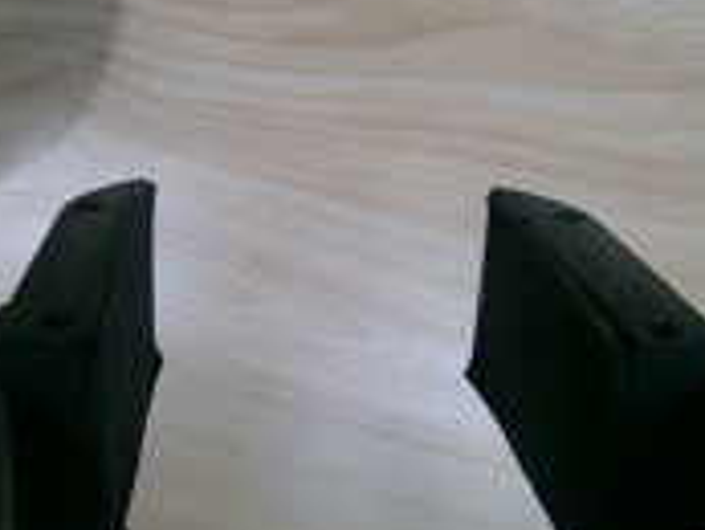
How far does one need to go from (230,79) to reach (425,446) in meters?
0.174

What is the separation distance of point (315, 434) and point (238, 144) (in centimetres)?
12.7

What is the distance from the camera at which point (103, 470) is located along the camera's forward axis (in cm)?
7.4

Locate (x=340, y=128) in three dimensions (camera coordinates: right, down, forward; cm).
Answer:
(-0.6, -5.4, 34.9)

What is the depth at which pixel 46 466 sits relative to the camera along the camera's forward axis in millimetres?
73

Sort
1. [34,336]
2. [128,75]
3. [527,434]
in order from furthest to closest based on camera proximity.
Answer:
1. [128,75]
2. [527,434]
3. [34,336]

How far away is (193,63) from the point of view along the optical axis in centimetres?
33.7

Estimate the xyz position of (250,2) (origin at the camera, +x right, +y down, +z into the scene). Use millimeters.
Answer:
(-40, -101, 333)

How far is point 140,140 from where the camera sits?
343mm

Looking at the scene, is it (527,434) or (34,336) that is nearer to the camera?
(34,336)

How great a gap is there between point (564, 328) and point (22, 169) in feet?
0.987

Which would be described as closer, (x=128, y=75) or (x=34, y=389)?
(x=34, y=389)

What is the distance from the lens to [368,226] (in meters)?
0.361

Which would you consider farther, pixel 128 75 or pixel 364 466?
pixel 364 466

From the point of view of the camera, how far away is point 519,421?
95 millimetres

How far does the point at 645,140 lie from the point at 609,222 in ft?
0.115

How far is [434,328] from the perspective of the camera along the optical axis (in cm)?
37.4

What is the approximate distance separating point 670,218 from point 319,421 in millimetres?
164

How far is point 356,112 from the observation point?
13.72 inches

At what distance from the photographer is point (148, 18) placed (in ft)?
1.086

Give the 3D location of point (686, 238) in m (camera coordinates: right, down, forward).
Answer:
(0.132, -0.011, 0.374)

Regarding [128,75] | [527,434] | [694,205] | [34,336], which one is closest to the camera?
[34,336]

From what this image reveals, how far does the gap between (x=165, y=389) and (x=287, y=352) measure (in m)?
0.054
